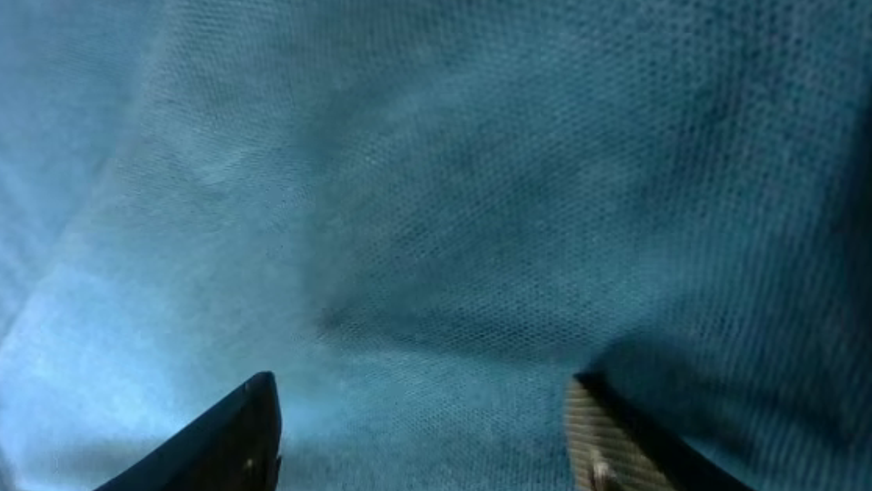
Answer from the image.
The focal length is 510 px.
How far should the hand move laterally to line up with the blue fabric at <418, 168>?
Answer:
3 mm to the left.
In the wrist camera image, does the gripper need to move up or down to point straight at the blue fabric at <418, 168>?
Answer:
Up.
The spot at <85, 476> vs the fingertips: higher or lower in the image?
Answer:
Lower.
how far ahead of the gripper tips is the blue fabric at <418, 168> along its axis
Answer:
17 mm.
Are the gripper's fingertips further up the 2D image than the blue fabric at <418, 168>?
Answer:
No.
